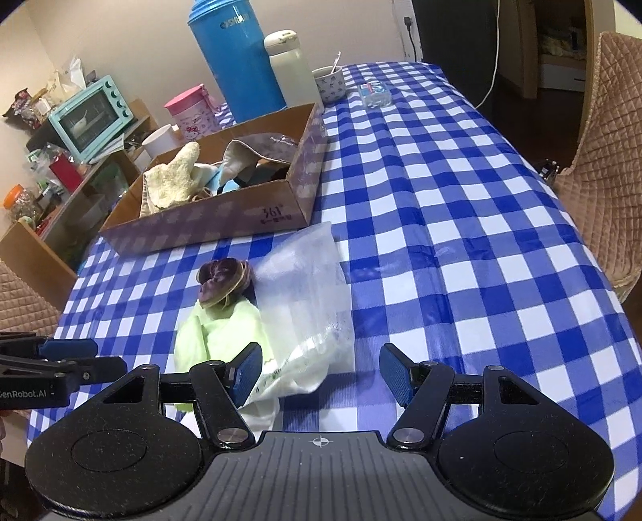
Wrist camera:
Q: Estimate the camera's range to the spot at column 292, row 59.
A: 423 millimeters.
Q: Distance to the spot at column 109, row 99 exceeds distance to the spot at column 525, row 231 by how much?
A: 710 millimeters.
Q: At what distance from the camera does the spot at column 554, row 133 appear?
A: 1442 millimeters.
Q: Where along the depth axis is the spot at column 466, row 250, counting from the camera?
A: 251 millimeters.
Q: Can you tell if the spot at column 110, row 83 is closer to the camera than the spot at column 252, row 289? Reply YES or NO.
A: NO.
